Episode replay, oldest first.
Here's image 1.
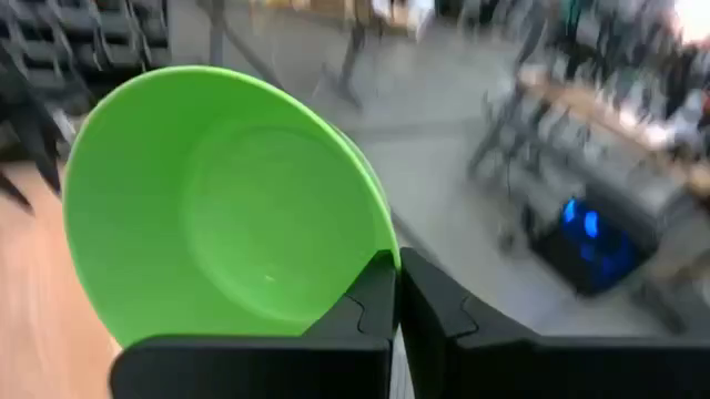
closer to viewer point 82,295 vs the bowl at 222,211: The bowl at 222,211
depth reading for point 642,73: 2.53 m
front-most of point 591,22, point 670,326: Point 670,326
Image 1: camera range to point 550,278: 2.10 m
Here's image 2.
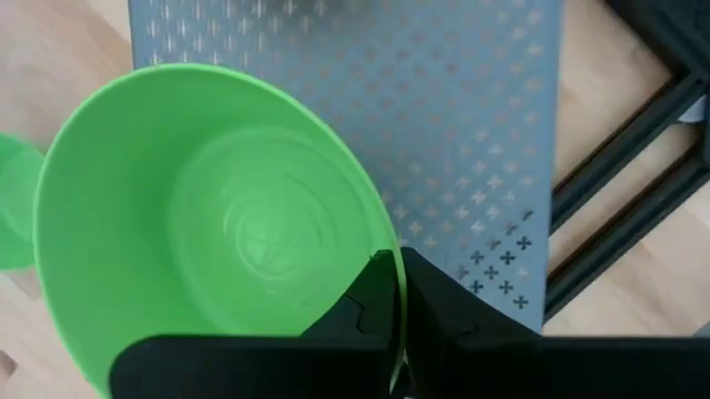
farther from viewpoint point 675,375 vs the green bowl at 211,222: The green bowl at 211,222
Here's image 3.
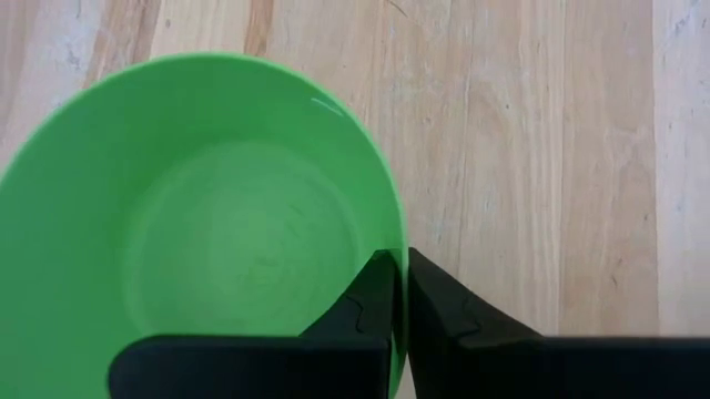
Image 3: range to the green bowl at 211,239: 0.13 m
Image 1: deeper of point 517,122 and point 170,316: Point 517,122
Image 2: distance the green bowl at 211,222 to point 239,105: 0.05 m
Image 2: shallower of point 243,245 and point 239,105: Point 239,105
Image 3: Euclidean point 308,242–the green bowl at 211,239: 0.04 m
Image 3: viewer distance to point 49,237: 0.11 m
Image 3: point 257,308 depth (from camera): 0.13 m
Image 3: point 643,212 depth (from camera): 0.15 m
